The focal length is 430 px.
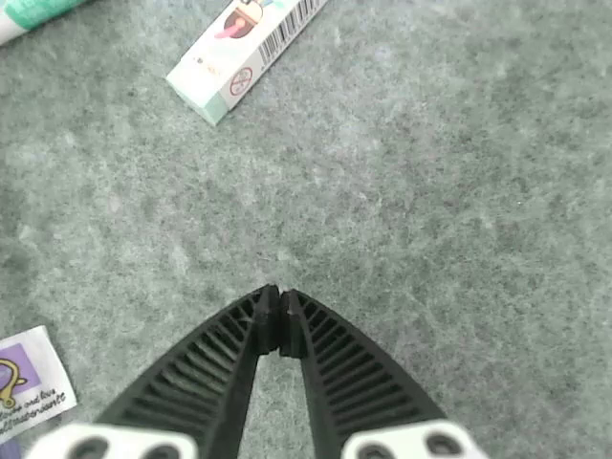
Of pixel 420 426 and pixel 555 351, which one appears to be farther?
pixel 555 351

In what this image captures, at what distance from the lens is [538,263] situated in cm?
13.3

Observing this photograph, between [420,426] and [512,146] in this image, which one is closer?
[420,426]

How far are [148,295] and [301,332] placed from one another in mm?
59

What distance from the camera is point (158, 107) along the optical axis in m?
0.147

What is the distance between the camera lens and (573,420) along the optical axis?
5.02 inches

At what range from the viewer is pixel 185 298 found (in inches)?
5.48

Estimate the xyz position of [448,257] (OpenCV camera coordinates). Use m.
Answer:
(0.042, 0.009, 0.135)

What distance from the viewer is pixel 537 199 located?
0.443 feet

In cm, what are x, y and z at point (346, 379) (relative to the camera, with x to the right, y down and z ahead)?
(0.7, 3.2, 9.3)

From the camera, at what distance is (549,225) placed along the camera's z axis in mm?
134

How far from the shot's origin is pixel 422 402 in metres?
0.086

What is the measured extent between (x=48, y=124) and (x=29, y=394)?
0.090m

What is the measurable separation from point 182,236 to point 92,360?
0.049m

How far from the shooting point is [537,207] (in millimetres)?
135

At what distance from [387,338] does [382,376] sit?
40 millimetres

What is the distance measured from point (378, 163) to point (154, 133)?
0.076m

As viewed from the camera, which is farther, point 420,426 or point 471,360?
point 471,360

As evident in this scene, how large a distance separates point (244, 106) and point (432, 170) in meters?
0.066

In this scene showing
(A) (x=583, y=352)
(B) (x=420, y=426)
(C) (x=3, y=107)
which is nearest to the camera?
(B) (x=420, y=426)

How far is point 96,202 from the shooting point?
14.5cm

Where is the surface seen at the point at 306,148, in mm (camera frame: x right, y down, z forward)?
(-3, -27, 142)

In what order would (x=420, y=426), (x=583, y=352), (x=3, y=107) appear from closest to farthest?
(x=420, y=426) < (x=583, y=352) < (x=3, y=107)
